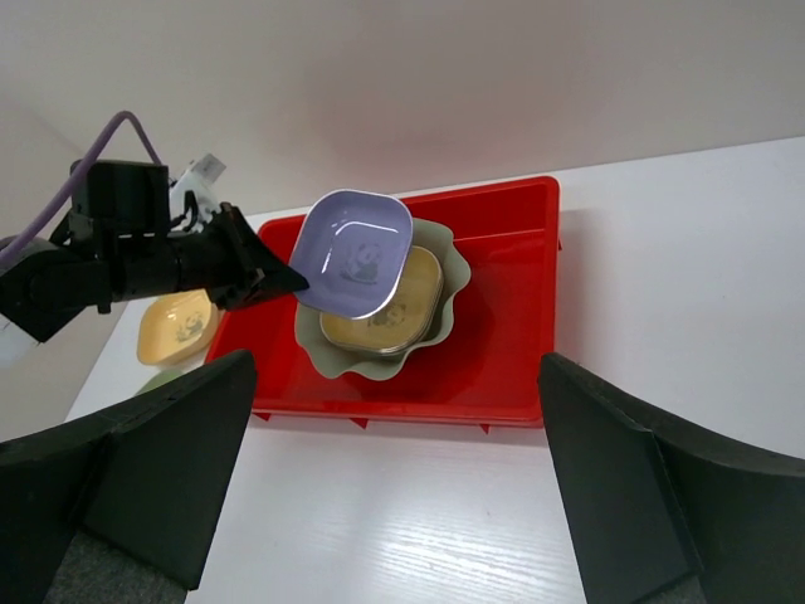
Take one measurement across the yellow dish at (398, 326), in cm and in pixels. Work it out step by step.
Physical size ≈ 14.5 cm
Edges: (342, 347), (442, 274)
Size in pixels = √((442 − 342)² + (347 − 274)²) = 124 px
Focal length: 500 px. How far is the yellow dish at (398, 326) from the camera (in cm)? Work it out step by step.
Depth = focal length × physical size / size in pixels = 500 × 14.5 / 124 = 58.5 cm
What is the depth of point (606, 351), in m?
0.511
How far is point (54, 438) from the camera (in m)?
0.081
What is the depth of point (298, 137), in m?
0.713
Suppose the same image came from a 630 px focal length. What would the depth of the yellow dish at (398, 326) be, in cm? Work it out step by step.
Depth = focal length × physical size / size in pixels = 630 × 14.5 / 124 = 73.7 cm
